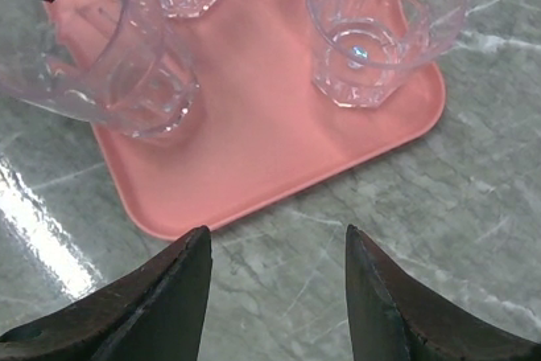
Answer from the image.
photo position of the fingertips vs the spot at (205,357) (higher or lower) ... higher
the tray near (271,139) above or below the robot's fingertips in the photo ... above
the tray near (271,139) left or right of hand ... left
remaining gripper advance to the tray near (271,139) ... 15.4 cm
